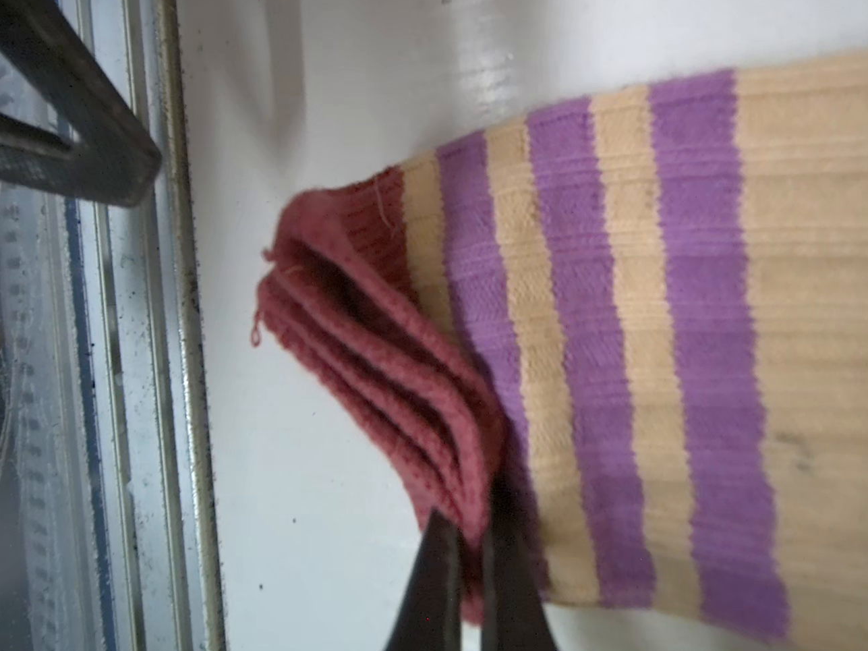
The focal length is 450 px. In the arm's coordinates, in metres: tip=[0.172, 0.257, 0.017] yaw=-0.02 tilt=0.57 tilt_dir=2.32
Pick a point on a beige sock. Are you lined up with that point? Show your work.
Beige sock: at (854, 287)
Spot straight below the gripper: (490, 479)
Offset right in the picture: about 0.062 m
Offset up in the picture: about 0.049 m
Picture right, in the arm's axes = (cos(yaw), sin(yaw)) = (cos(-0.02), sin(-0.02)) = (1.000, -0.020)
Picture up, in the arm's axes = (-sin(yaw), cos(yaw)) = (0.020, 1.000)
Move = offset right * picture right + offset up * picture up = 0.062 * (1.000, -0.020) + 0.049 * (0.020, 1.000) = (0.063, 0.048) m
New position = tip + move = (0.172, 0.257) + (0.063, 0.048) = (0.235, 0.305) m
Length of the move = sqrt(0.063^2 + 0.048^2) = 0.079 m
Lined up (within 0.02 m)? 0.079 >= 0.02, so no
